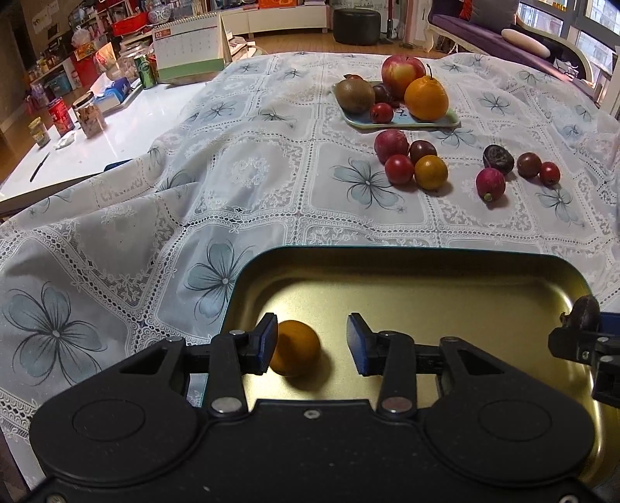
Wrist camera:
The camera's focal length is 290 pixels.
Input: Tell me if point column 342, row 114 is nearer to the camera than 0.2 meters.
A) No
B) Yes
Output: A) No
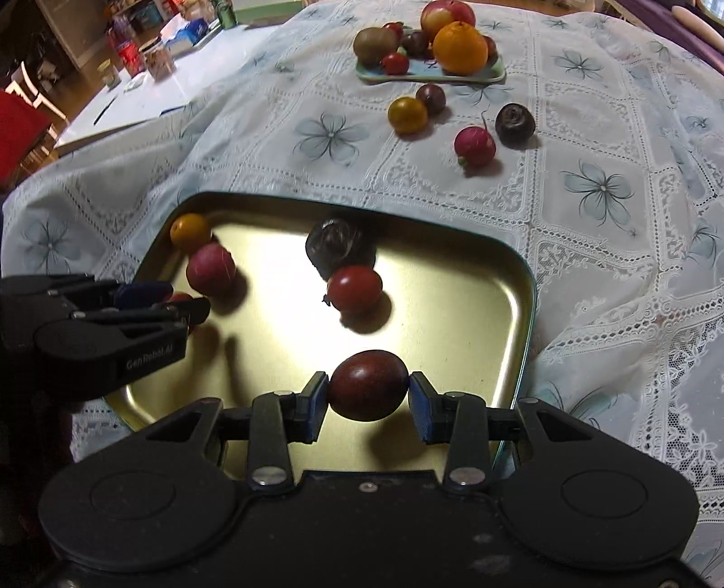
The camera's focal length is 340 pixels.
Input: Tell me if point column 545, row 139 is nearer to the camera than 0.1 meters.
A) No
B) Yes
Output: A) No
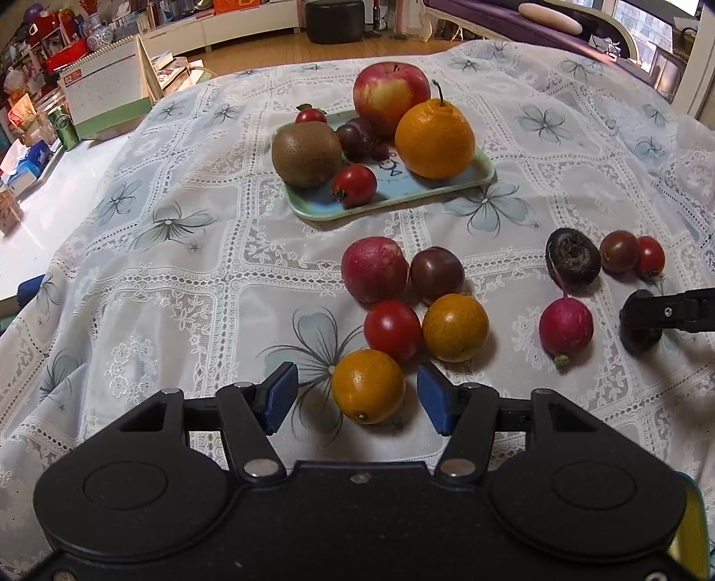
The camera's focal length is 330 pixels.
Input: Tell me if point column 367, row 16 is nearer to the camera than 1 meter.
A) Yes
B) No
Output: B) No
